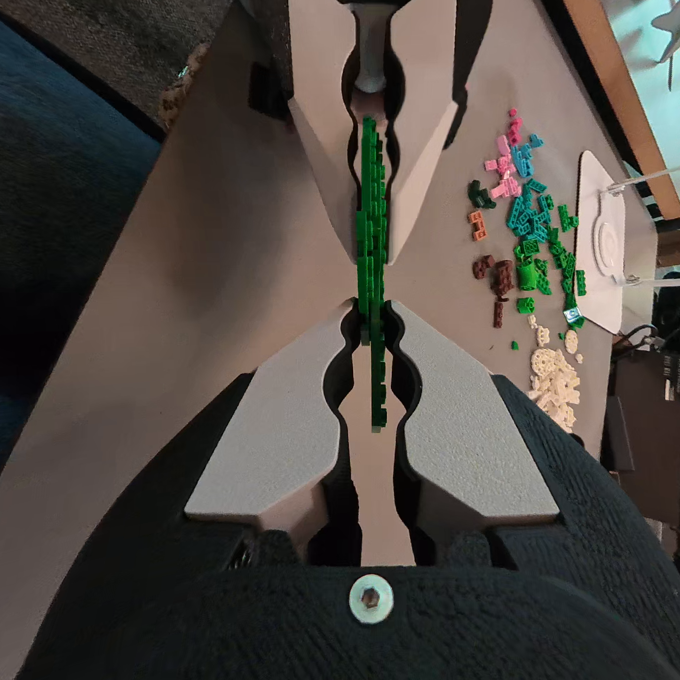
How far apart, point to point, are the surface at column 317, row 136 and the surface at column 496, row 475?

The distance is about 13.0 centimeters.

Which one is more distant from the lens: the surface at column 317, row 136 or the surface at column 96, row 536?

It would be the surface at column 317, row 136.

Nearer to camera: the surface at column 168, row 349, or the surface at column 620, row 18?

It looks like the surface at column 168, row 349 is nearer.

